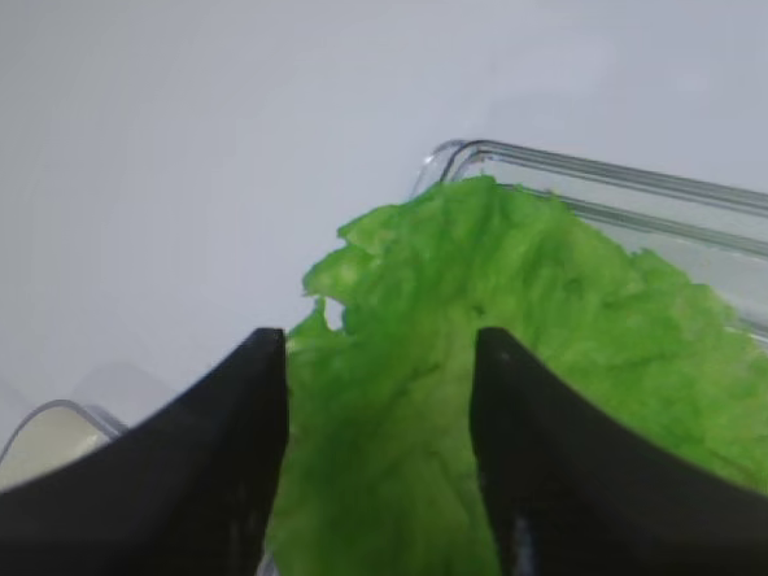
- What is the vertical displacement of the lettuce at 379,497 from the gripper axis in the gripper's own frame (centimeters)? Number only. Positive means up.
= -3.8
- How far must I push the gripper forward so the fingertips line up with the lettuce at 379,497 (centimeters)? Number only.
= 0.9
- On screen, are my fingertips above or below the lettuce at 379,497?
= above
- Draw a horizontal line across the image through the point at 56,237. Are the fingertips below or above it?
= below
